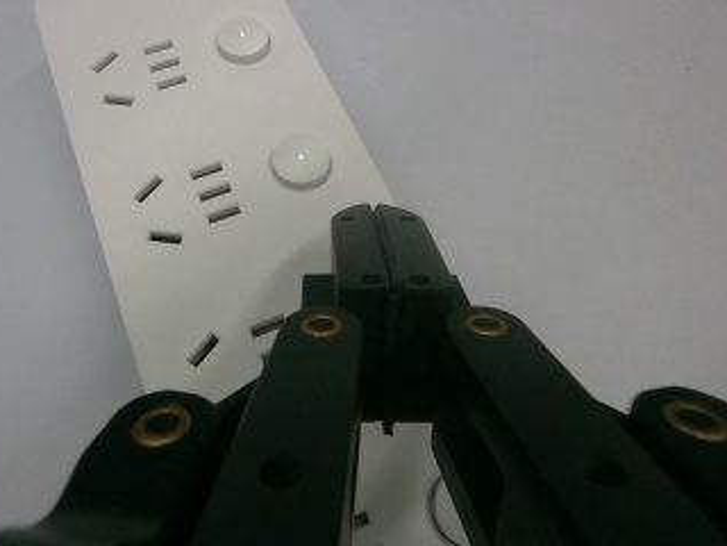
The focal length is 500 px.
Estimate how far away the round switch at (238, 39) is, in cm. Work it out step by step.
Real span ≈ 1.4 cm
Opposite edges: (216, 39), (269, 39)
Span in the image = 269 − 216 = 53 px
Depth = focal length × real span ÷ span in the image = 500 × 1.4 ÷ 53 = 13.2 cm
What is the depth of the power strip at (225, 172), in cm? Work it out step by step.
Real span ≈ 6.8 cm
Opposite edges: (92, 211), (356, 134)
Span in the image = √((356 − 92)² + (211 − 134)²) = 275 px
Depth = focal length × real span ÷ span in the image = 500 × 6.8 ÷ 275 = 12.4 cm
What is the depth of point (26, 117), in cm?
16.1
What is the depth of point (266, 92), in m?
0.13
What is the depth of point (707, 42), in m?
0.18
